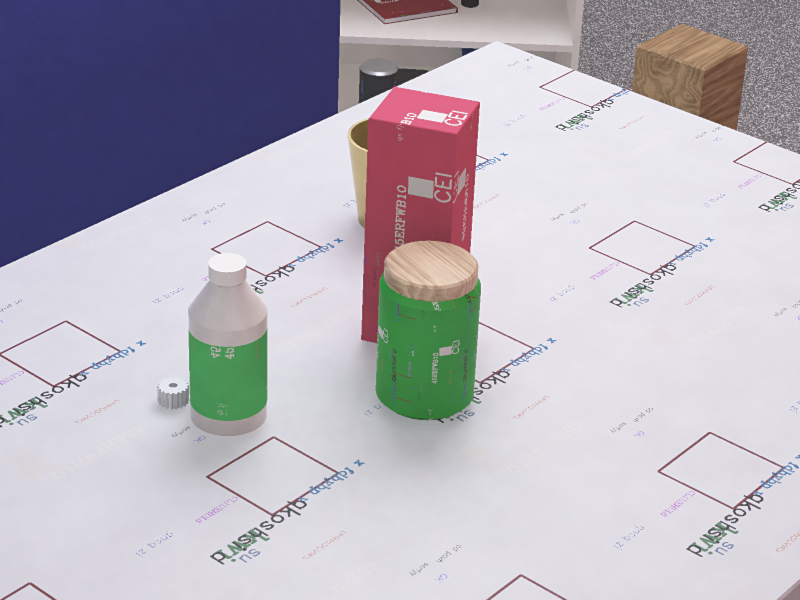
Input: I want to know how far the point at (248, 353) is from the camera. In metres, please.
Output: Roughly 1.56 metres.
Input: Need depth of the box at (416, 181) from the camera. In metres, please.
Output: It's roughly 1.63 metres from the lens.
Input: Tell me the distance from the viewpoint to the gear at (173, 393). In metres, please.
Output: Somewhere near 1.62 metres.
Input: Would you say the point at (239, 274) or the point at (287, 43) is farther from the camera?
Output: Probably the point at (287, 43).
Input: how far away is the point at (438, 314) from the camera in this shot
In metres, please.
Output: It's 1.57 metres away.
